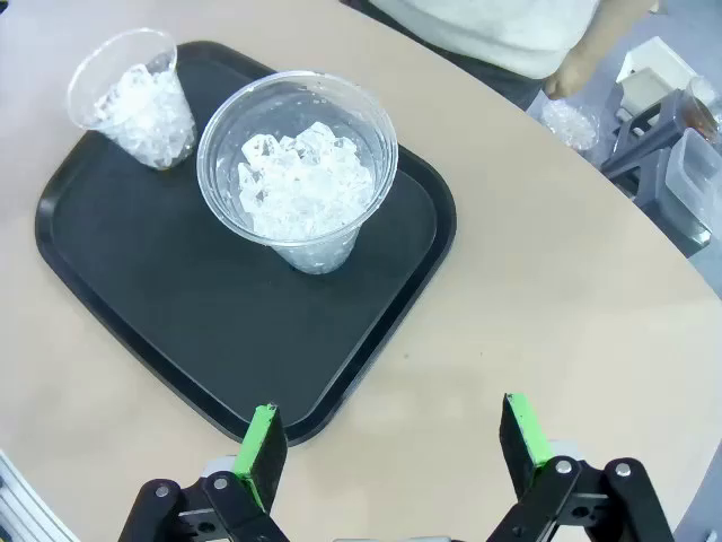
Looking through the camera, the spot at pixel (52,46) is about 40 centimeters away.
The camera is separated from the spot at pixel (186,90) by 35 centimeters.
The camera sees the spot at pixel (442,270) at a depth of 31 centimeters.
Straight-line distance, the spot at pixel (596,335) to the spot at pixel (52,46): 74 centimeters.
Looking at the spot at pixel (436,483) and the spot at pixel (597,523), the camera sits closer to the spot at pixel (597,523).
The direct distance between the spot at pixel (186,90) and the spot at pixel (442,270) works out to 30 centimeters.
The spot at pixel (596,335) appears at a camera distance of 29 centimeters.
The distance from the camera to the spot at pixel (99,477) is 29 centimeters.
